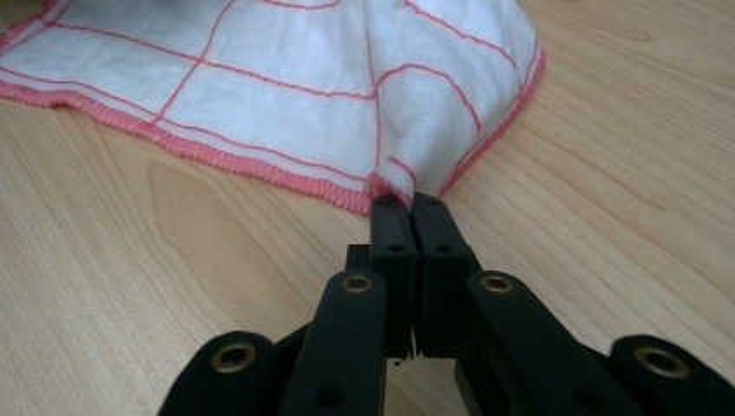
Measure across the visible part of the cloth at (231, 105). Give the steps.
True size ≈ 20.7 cm
Edge pixels: (33, 105), (522, 105)
Apparent size = 522 - 33 = 489 px
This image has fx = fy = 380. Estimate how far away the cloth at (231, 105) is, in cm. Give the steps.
Distance = focal length · true size / apparent size = 380 · 20.7 / 489 = 16.1 cm
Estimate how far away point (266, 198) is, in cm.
13.8
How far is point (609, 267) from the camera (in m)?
0.130
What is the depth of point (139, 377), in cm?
10.8
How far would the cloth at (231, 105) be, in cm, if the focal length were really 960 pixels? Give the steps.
Distance = focal length · true size / apparent size = 960 · 20.7 / 489 = 40.6 cm
